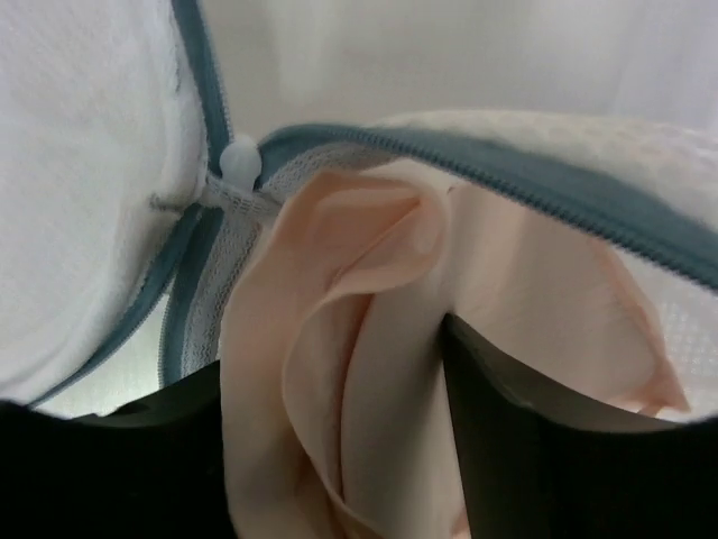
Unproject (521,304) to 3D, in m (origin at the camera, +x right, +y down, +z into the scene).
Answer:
(0.051, 0.011, 0.142)

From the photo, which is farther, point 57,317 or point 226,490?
point 57,317

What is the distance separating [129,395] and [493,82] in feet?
0.50

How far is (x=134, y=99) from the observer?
0.340 ft

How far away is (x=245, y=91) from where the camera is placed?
112 mm

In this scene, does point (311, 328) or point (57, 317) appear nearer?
point (311, 328)

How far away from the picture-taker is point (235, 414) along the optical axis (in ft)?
0.26

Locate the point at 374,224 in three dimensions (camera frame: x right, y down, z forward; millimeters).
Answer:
(2, -11, 102)

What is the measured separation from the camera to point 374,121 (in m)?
0.13

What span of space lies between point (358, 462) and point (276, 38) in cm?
10.7

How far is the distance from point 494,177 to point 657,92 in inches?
4.98

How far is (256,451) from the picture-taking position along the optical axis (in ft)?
0.29

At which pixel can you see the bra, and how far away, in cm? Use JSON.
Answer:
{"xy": [376, 264], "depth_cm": 10.3}

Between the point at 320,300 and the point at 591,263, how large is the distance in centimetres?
10.1

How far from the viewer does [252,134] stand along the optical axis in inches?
4.61

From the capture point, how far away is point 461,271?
125 millimetres

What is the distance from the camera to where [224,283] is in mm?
120

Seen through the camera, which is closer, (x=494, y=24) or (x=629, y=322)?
(x=494, y=24)
